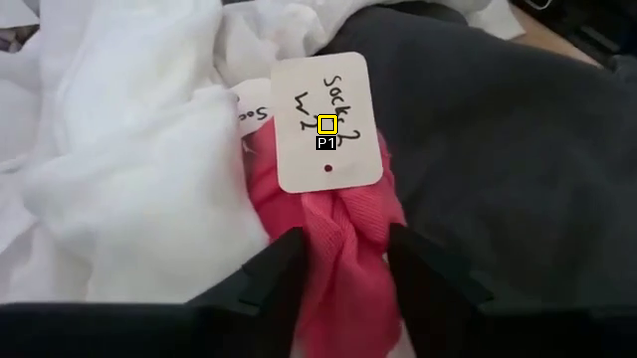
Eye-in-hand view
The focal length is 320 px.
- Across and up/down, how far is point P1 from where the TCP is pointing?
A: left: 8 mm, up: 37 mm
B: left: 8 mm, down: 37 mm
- A
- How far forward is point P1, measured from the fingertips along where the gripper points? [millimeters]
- 11 mm.
